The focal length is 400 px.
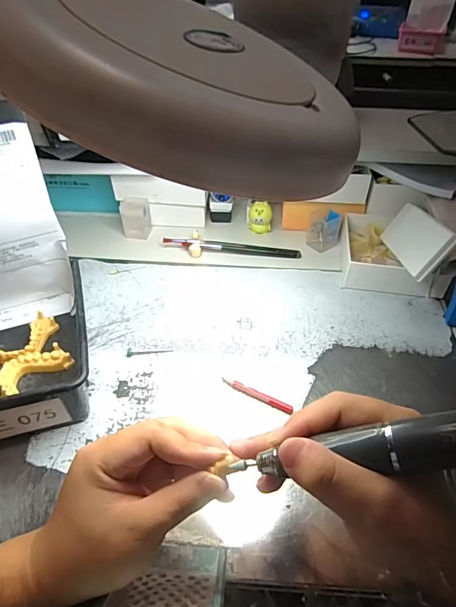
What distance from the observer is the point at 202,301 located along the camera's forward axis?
495 mm

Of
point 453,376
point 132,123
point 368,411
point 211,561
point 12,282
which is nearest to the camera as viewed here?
point 132,123

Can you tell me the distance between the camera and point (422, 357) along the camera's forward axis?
1.406ft

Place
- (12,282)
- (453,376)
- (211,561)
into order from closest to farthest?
(211,561), (453,376), (12,282)

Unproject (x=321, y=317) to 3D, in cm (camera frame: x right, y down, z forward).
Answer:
(11.2, 1.7, 47.4)

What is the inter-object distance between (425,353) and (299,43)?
422mm

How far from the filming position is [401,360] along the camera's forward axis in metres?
0.425

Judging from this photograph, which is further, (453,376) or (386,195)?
(386,195)

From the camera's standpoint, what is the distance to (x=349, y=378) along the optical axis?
0.406 meters

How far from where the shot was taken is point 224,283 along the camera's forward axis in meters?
0.520

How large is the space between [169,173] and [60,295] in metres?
0.349

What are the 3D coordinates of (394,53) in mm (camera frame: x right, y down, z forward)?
(620, -920, 1523)

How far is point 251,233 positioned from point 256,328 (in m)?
0.208

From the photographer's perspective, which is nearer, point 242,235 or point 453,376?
point 453,376

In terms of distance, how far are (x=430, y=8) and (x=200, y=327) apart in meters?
1.760

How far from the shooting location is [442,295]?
49.2 centimetres

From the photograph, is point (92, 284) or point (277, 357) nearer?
point (277, 357)

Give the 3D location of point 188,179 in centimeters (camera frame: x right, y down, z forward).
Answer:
(-1.7, -5.4, 18.1)

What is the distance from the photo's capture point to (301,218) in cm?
61.5

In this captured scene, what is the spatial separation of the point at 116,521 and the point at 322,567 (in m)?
0.167

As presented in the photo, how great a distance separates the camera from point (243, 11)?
0.523 meters

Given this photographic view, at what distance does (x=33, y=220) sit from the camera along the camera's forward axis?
0.410m

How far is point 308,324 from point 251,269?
0.408ft
